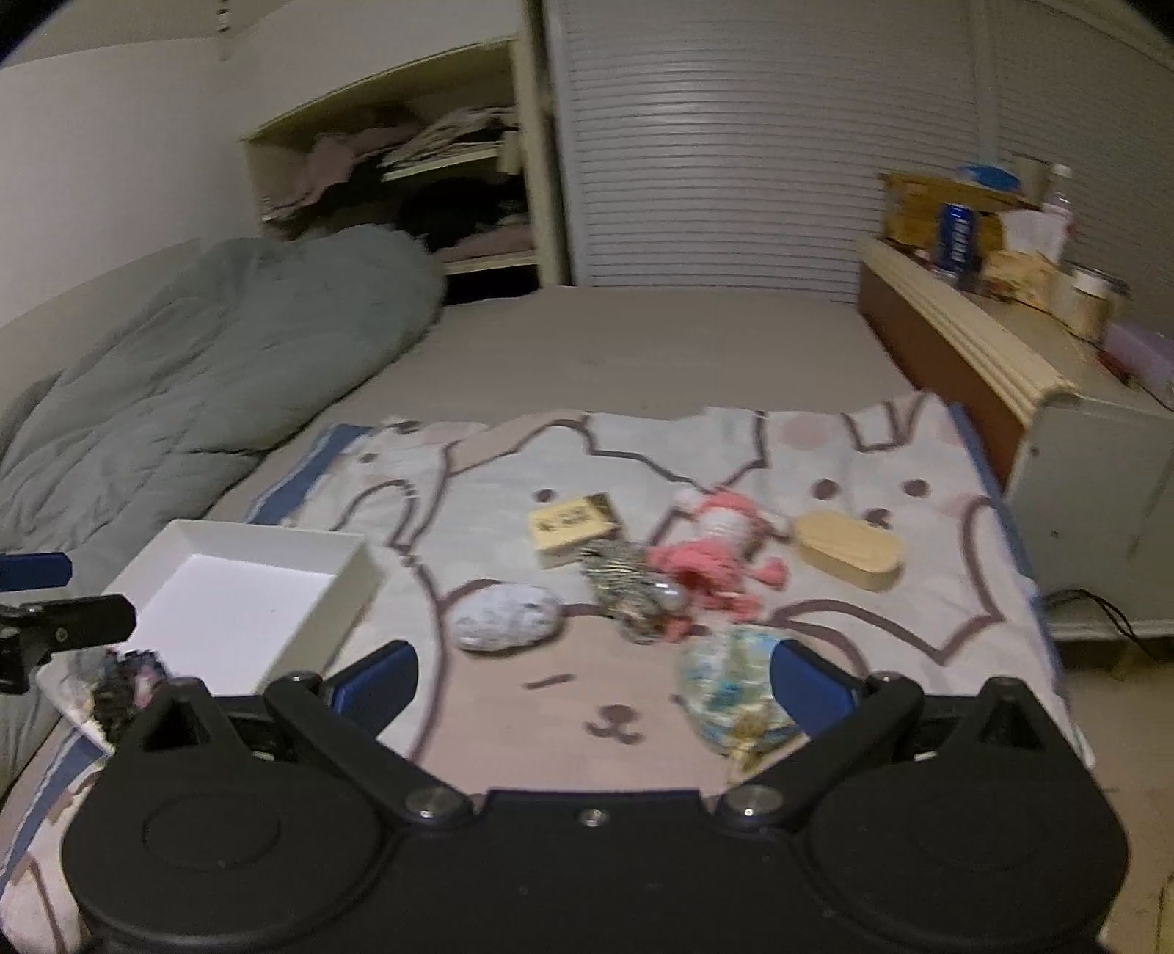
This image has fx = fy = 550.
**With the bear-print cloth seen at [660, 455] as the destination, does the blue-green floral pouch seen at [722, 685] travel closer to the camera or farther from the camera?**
farther

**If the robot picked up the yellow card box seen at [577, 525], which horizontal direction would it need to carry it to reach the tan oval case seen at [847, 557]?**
right

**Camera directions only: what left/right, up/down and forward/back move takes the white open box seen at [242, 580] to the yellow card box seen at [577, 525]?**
right by 344 mm, up by 60 mm, back by 22 mm

